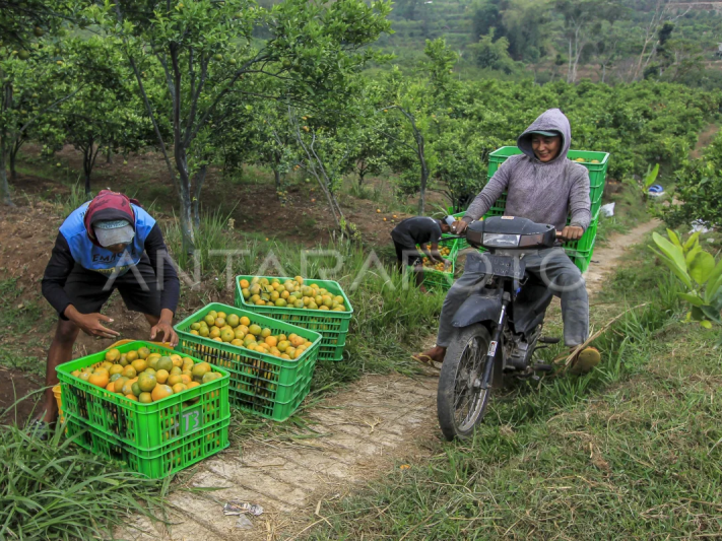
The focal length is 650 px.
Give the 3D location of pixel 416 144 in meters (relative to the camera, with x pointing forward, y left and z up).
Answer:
(10.38, -0.89, 2.02)

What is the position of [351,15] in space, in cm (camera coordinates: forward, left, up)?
(580, 8, 229)

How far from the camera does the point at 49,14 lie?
526 cm

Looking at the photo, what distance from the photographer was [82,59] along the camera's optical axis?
616cm

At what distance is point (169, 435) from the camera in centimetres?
346

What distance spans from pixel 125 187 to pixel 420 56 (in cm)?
3784

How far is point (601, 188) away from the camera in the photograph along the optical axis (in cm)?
578

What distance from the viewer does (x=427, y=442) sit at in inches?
160

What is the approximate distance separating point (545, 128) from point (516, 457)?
220 centimetres

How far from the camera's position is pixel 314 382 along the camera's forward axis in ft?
16.1

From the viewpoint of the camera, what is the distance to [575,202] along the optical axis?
14.7ft

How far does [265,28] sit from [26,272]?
3.27 meters

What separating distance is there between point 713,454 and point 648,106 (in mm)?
27940

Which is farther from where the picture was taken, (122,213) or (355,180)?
(355,180)

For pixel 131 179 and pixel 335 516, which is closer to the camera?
pixel 335 516

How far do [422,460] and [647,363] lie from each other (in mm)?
1828

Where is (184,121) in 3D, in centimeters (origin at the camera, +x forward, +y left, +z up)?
(785, 216, 183)

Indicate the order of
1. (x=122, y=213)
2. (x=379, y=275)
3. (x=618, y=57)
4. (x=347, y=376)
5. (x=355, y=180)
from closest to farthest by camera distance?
1. (x=122, y=213)
2. (x=347, y=376)
3. (x=379, y=275)
4. (x=355, y=180)
5. (x=618, y=57)

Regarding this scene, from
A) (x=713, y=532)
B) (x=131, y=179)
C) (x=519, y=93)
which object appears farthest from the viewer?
(x=519, y=93)

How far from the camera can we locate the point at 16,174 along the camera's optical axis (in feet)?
42.8

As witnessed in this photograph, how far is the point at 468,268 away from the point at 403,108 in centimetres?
572

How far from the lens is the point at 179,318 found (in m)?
5.68

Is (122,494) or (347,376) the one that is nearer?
(122,494)
